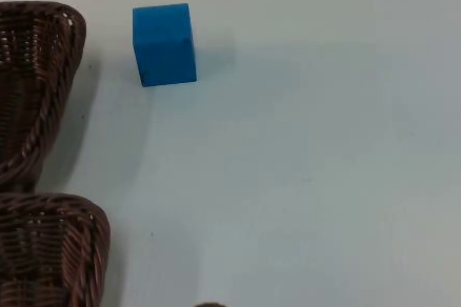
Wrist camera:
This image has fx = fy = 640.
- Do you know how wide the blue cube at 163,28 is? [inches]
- approx. 1.9 in
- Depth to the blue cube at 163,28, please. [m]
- approx. 0.544 m
